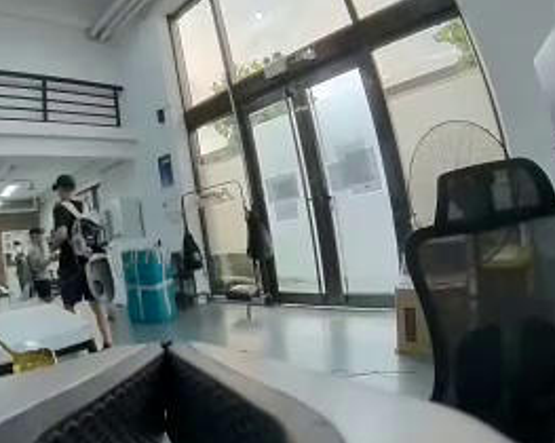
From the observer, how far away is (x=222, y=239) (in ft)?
13.793

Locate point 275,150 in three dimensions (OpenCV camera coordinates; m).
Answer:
(-0.004, -0.800, 3.659)

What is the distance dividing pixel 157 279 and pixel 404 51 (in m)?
3.440

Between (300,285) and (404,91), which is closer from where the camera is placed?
(404,91)

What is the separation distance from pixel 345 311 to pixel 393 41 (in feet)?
8.561

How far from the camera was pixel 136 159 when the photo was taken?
15.132 feet

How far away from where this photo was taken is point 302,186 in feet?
11.563

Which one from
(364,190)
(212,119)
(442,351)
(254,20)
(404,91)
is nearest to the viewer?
(442,351)

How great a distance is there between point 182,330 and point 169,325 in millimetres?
221

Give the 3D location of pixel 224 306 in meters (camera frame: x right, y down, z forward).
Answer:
(-0.617, 1.072, 3.940)

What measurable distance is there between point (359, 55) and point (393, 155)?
998 millimetres

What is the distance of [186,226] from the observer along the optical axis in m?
4.149

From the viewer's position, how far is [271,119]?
11.883 ft

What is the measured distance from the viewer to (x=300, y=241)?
3.631m

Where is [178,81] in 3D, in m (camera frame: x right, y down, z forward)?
(-1.371, -2.085, 4.275)

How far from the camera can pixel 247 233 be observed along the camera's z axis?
362.3 centimetres

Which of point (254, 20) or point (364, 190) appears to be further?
point (254, 20)

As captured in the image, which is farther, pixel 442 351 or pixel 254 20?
pixel 254 20

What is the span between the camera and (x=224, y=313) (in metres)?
3.699

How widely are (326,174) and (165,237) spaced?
2416 millimetres

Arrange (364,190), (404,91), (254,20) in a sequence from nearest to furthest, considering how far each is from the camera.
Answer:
(404,91) < (364,190) < (254,20)

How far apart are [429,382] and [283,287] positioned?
2.122 meters

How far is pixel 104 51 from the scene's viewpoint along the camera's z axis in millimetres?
4446
